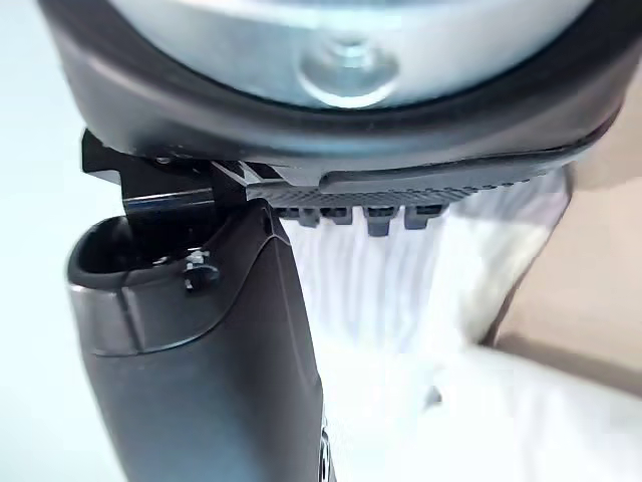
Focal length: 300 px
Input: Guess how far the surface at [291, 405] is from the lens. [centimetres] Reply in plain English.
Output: The surface at [291, 405] sits 6.9 cm from the camera.
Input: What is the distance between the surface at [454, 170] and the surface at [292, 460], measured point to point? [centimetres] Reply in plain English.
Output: The estimated distance from the surface at [292, 460] to the surface at [454, 170] is 7.4 cm.
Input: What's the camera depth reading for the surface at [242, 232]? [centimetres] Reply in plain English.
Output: The range from the camera to the surface at [242, 232] is 5.8 cm.
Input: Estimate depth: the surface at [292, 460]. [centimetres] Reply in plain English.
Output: The distance from the camera to the surface at [292, 460] is 6.9 cm.
